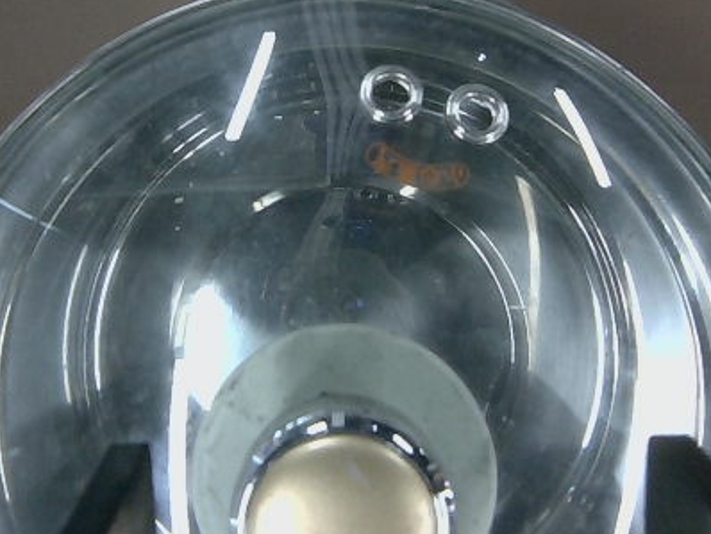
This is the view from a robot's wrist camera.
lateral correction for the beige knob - Left
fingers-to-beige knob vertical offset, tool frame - Down by 0.8 centimeters
